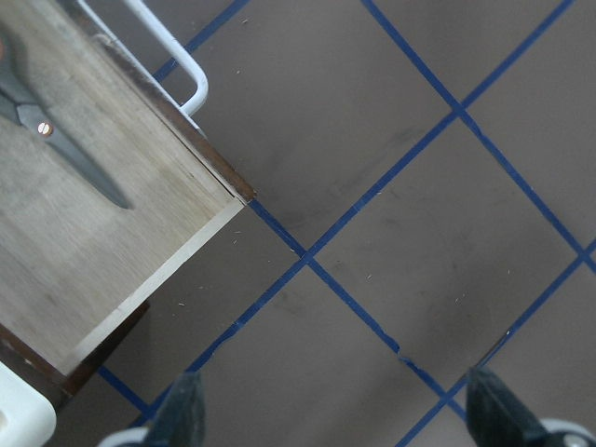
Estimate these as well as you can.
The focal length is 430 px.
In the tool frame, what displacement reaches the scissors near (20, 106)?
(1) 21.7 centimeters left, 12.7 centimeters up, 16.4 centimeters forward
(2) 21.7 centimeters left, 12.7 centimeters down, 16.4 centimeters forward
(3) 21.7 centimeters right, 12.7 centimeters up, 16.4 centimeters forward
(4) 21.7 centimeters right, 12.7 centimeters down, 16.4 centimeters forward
(1) 21.7 centimeters left, 12.7 centimeters up, 16.4 centimeters forward
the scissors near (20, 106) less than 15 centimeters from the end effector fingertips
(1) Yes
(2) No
(2) No
